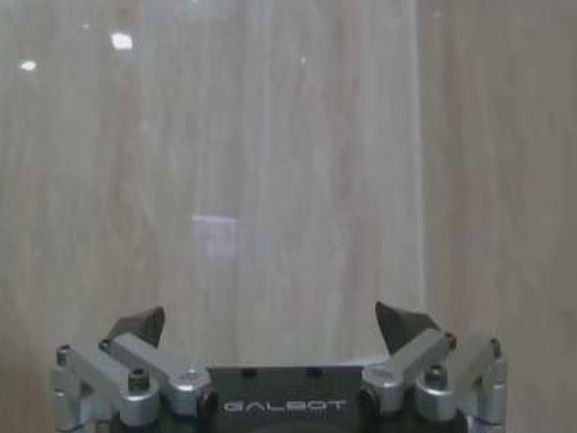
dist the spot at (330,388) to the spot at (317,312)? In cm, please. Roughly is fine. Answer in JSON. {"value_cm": 40}
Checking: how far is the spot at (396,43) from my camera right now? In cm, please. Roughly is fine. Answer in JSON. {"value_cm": 55}
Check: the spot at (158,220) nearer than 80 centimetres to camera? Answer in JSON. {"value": true}
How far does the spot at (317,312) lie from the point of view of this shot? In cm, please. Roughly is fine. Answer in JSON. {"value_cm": 53}
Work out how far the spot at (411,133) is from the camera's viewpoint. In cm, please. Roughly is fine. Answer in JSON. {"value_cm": 55}
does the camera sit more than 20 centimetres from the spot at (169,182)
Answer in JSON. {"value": true}
